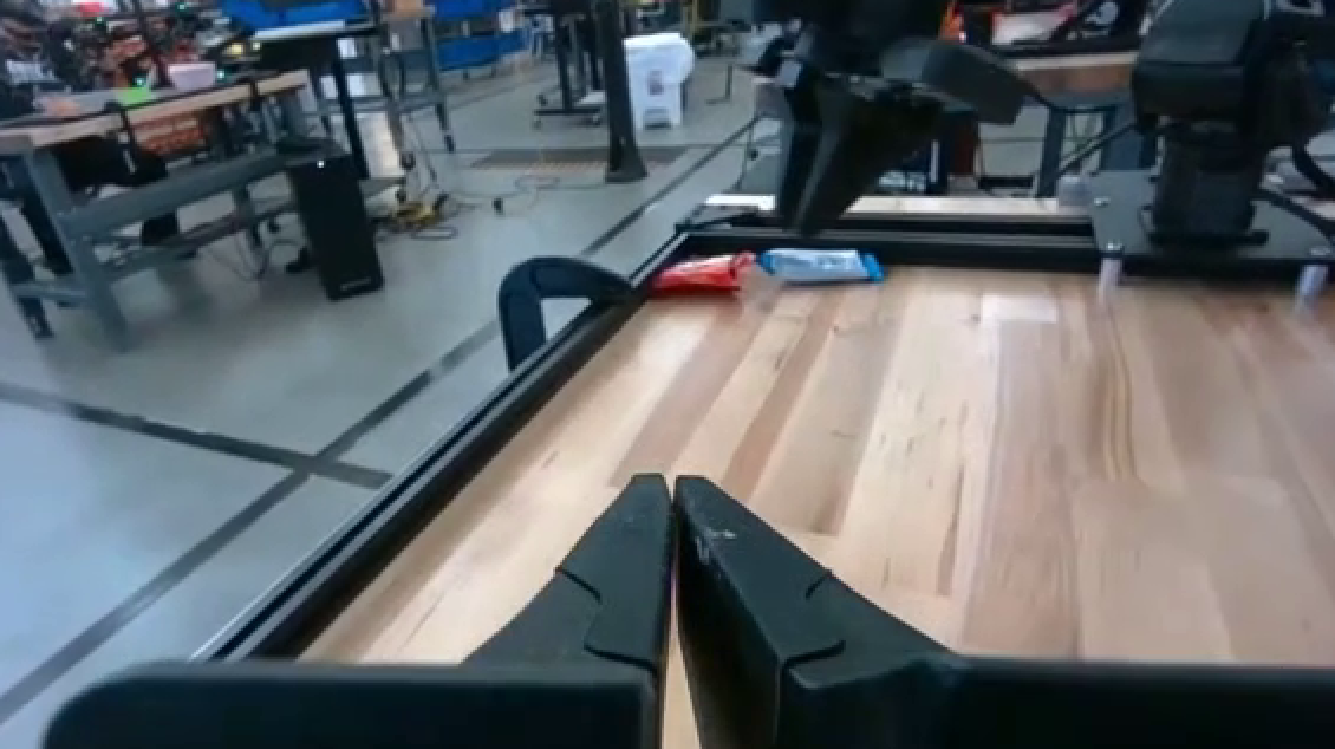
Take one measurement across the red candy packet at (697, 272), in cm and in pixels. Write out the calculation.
True size ~ 6.2 cm
Endpoints: (660, 272), (740, 272)
Size in the image = 740 - 660 = 80 px
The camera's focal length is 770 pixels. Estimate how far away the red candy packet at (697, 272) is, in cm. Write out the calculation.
Distance = focal length * true size / size in the image = 770 * 6.2 / 80 = 59.7 cm
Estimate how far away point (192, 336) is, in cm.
310.3
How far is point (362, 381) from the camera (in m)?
2.567
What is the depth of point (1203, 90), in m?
0.460
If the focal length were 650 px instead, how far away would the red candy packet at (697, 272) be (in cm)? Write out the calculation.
Distance = focal length * true size / size in the image = 650 * 6.2 / 80 = 50.4 cm
